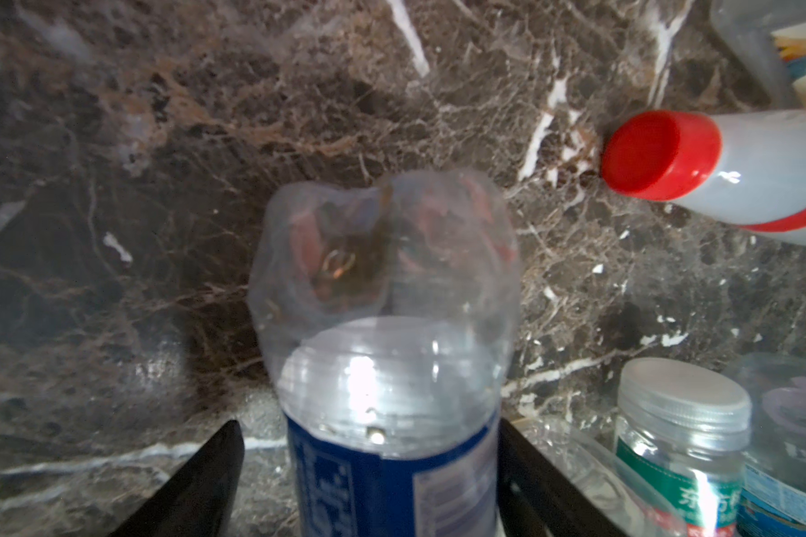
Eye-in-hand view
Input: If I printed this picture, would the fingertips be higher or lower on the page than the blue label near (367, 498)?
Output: higher
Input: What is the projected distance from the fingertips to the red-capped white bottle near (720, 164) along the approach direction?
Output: 4.7 cm
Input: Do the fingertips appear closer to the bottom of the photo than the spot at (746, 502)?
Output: no
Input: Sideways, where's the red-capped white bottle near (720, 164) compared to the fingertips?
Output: right: 12.7 cm
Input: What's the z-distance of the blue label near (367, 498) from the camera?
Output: 6.0 cm
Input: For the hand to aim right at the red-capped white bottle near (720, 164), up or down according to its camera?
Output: up
